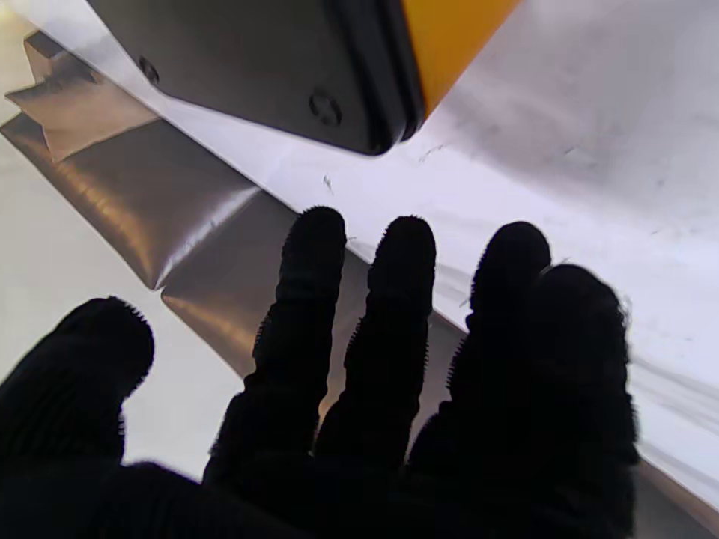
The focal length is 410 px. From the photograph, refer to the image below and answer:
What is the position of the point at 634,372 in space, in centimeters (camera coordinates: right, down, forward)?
(17.5, 6.6, 27.0)

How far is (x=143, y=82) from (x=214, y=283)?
10.86 inches

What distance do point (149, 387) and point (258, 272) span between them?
6.57 inches

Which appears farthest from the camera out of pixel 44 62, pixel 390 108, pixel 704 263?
pixel 44 62

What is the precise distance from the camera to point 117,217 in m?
0.501

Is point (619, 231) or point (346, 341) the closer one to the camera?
point (619, 231)

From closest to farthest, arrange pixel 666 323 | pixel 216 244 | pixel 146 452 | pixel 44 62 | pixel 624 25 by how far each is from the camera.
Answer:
pixel 624 25 < pixel 666 323 < pixel 146 452 < pixel 216 244 < pixel 44 62

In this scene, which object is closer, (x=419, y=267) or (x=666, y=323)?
(x=419, y=267)

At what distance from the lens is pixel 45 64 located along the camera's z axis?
0.629 meters

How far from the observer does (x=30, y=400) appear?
0.064 metres

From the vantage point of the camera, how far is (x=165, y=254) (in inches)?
18.77

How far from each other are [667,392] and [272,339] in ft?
0.870

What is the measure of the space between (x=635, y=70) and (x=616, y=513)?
131mm

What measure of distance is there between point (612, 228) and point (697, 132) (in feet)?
0.198

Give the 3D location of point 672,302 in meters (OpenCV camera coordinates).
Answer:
(0.148, 0.016, 0.201)

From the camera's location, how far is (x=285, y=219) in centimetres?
49.7

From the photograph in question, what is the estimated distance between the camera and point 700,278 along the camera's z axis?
180mm

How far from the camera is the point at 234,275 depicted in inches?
18.29

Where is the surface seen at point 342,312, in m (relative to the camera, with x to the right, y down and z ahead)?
(-0.019, 0.046, 0.441)

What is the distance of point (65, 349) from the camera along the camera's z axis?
76 millimetres

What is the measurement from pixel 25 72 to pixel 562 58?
810 mm

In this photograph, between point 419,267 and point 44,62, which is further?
point 44,62

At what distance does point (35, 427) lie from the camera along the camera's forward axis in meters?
0.060
